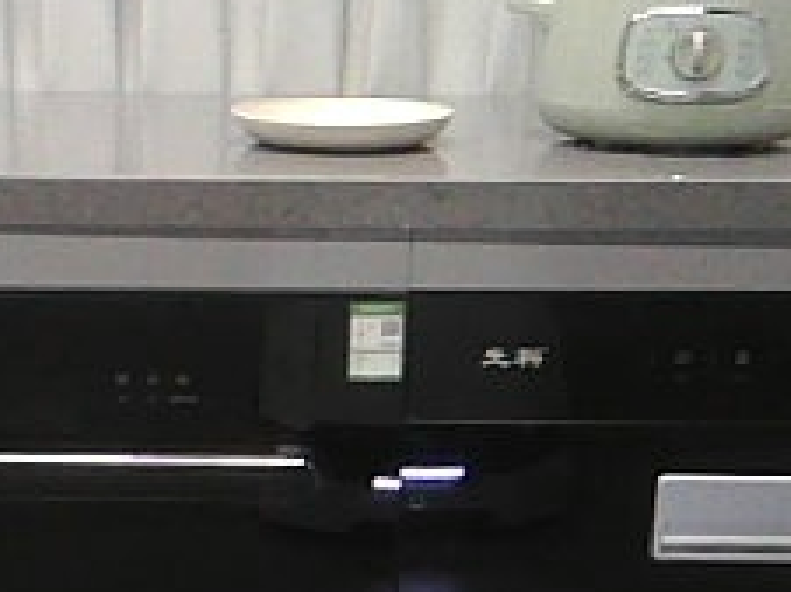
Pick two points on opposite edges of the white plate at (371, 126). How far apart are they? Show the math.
Real size ≈ 16.6 cm
Endpoints: (246, 126), (442, 126)
Size in pixels = 442 - 246 = 196 px
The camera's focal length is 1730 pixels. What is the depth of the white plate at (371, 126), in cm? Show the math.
Distance = focal length * real size / size in pixels = 1730 * 16.6 / 196 = 146.5 cm
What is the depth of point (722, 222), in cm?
133.2
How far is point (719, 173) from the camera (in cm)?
136.2
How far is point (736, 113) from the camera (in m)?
1.42
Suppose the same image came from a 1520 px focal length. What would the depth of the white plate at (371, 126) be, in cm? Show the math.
Distance = focal length * real size / size in pixels = 1520 * 16.6 / 196 = 128.7 cm
